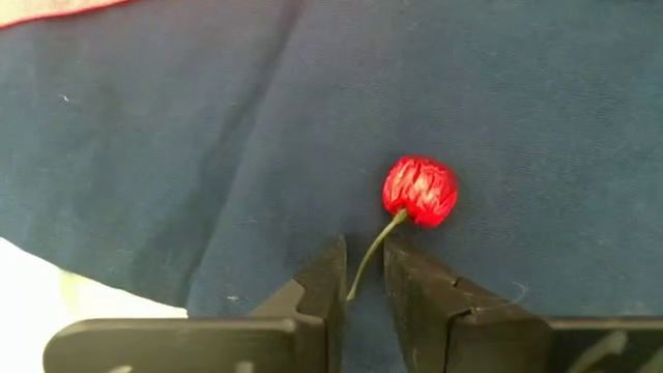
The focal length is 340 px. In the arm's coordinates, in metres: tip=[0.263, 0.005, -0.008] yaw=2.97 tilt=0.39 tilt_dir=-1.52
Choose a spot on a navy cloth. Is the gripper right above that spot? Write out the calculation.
Navy cloth: pixel (212, 119)
Where the gripper would land: (366, 246)
Gap right in the picture ~ -0.052 m
Gap up in the picture ~ 0.041 m
Picture right, in the arm's axes = (cos(yaw), sin(yaw)) = (cos(2.97), sin(2.97)) = (-0.985, 0.171)
Picture up, in the arm's axes = (-sin(yaw), cos(yaw)) = (-0.171, -0.985)
Move = gap right * picture right + gap up * picture up = -0.052 * (-0.985, 0.171) + 0.041 * (-0.171, -0.985) = (0.044, -0.049) m
New position = tip + move = (0.263, 0.005) + (0.044, -0.049) = (0.307, -0.044) m
Distance to move = sqrt(0.044**2 + (-0.049)**2) = 0.066 m
Lined up (within 0.02 m)? 0.066 >= 0.02, so no
